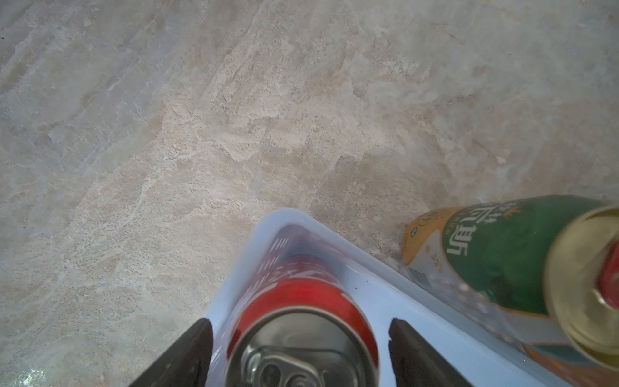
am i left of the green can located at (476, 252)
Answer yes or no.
Yes

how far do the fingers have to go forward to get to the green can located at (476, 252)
21 mm

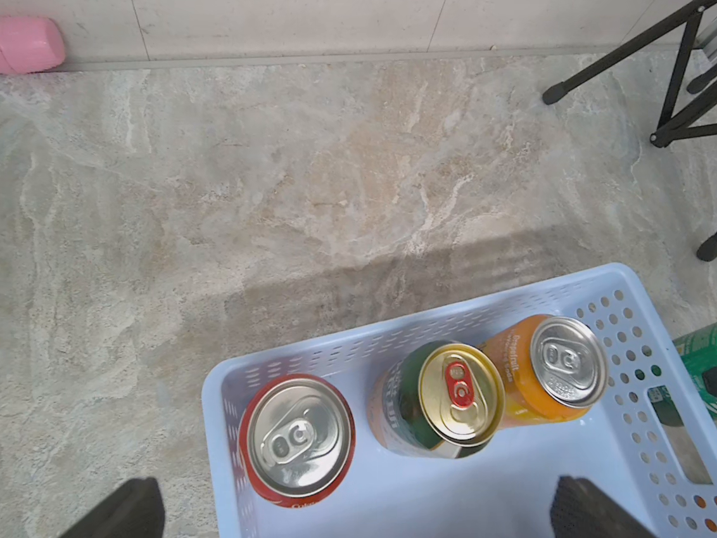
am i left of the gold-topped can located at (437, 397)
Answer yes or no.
Yes

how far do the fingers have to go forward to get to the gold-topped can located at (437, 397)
115 mm

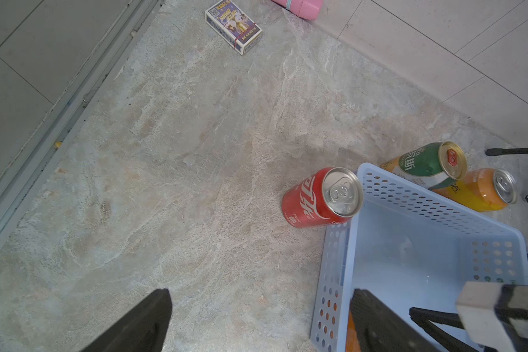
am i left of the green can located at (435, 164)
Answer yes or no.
Yes

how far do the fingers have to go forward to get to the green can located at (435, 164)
205 mm

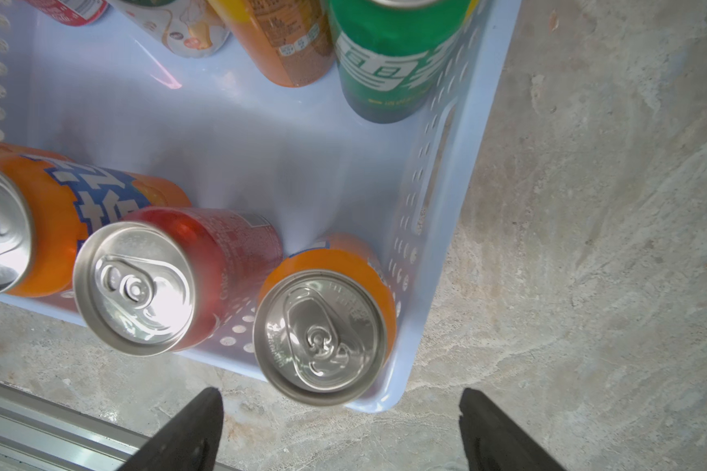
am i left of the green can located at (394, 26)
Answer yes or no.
Yes

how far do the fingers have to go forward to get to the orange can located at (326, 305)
22 mm

